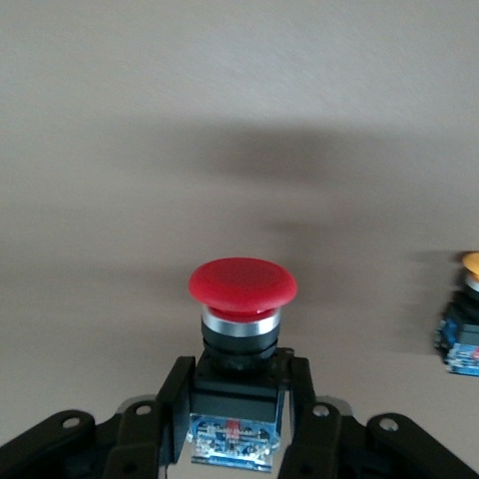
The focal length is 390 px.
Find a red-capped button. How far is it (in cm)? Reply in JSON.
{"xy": [239, 286], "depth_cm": 13.4}
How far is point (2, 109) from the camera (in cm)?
24.8
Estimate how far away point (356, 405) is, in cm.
30.7
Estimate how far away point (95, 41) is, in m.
0.23
